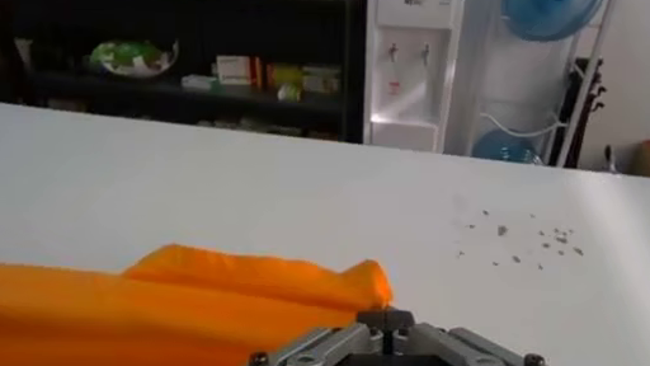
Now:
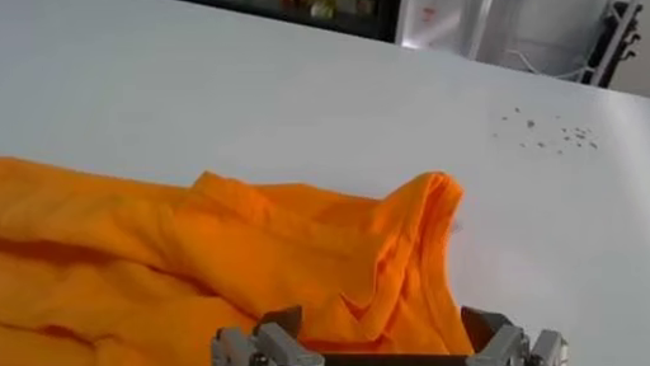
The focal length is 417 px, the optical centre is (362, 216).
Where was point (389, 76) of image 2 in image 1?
[336, 185]
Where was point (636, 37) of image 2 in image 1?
[602, 89]
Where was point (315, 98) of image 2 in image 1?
[247, 226]
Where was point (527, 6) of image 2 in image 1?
[491, 70]
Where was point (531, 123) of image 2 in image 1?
[503, 230]
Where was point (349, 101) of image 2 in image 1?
[288, 224]
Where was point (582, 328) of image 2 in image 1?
out of view
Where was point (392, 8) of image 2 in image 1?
[359, 84]
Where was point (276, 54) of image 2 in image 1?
[209, 171]
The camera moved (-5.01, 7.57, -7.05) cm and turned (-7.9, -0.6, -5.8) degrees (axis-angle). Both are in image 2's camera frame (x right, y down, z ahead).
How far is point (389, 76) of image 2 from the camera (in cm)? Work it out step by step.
Match in image 1: (336, 185)
Lens distortion: small
Without the rotation = (336, 185) rotated by (7.9, 0.6, 5.8) degrees = (346, 124)
Disparity in y = 124 - 76 = 48 px
Pixels from centre = 124 - 216 = -92 px
Depth = (focal length * move down - pixels from centre * move ahead) / disparity = (417 * 7.57 - (-92) * (-7.05)) / 48 = (3156.69 - 648.6) / 48 = 2508.09 / 48 = 52.3 cm
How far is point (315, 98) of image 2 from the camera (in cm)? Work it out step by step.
Match in image 1: (247, 226)
Lens distortion: small
Without the rotation = (247, 226) rotated by (7.9, 0.6, 5.8) degrees = (253, 157)
Disparity in x = 253 - 315 = -62 px
Pixels from centre = 253 - 362 = -109 px
Depth = (focal length * move right - pixels from centre * move ahead) / disparity = (417 * (-5.01) - (-109) * (-7.05)) / (-62) = (-2089.17 - 768.45) / (-62) = -2857.62 / (-62) = 46.1 cm
